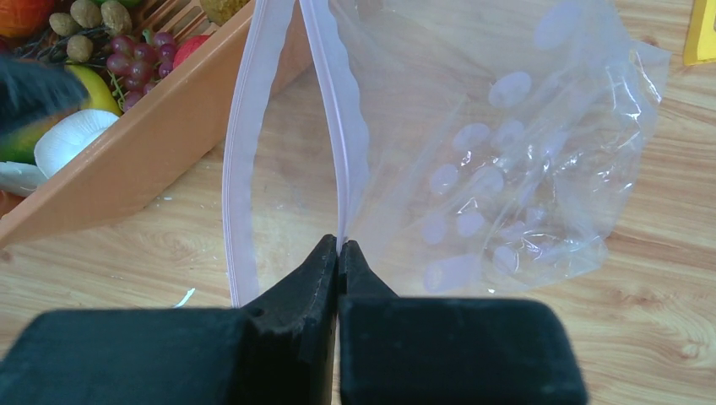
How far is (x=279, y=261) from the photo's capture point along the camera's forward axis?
1.201ft

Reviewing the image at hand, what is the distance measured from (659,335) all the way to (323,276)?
15.55 inches

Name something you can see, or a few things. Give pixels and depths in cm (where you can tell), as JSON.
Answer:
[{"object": "clear zip-top bag", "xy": [507, 169]}, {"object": "zipper", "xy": [241, 169]}, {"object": "white mushroom", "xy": [72, 139], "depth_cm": 28.7}]

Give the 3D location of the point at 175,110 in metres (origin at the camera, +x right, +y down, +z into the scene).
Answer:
(-0.109, -0.055, 0.219)

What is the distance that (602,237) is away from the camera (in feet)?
1.118

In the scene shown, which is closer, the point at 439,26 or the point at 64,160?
the point at 64,160

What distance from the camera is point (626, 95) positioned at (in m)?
0.336

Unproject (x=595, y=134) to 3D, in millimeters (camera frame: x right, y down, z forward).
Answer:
(229, -62, 340)

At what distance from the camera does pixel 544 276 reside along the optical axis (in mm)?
347

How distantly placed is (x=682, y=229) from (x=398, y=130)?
0.281 m

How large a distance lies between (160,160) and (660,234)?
1.466 ft

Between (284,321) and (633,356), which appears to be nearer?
(284,321)

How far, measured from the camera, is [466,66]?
0.351 meters

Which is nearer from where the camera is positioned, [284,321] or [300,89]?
[284,321]

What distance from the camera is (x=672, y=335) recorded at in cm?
33.7

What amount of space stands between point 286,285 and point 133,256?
0.359m

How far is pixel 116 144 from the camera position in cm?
20.5

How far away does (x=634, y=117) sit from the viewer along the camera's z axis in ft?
1.104
